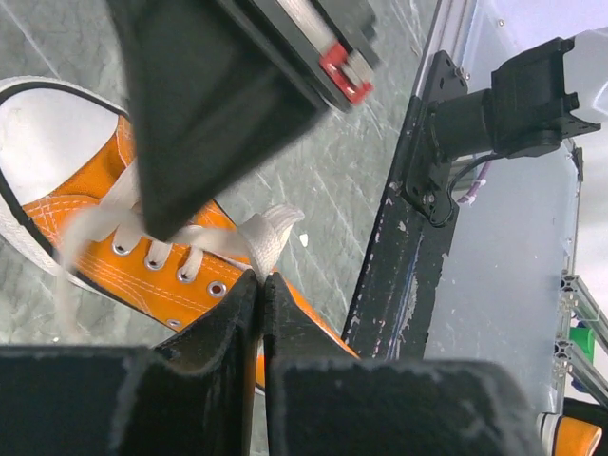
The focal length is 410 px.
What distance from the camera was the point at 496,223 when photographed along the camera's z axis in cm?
57.0

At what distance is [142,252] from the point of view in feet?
0.62

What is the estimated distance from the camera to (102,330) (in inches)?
8.58

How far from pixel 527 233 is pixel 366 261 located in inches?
15.51

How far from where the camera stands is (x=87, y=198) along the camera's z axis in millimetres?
174

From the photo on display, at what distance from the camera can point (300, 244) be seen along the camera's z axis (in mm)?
324

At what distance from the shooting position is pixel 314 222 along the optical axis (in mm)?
335

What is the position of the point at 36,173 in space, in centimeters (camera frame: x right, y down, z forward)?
(-11.2, -2.3, 16.4)

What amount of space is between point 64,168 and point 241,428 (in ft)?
0.47

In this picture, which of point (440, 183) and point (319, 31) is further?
point (440, 183)

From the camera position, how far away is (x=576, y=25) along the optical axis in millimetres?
611

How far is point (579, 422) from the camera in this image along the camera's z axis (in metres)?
0.59

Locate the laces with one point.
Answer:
[263,235]

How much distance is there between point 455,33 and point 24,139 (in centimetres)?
52.4

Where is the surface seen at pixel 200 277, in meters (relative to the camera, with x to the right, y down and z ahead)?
(-0.052, 0.025, 0.203)

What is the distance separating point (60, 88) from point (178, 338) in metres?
0.15

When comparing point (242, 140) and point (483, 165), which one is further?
point (483, 165)

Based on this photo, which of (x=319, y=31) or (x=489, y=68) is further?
(x=489, y=68)
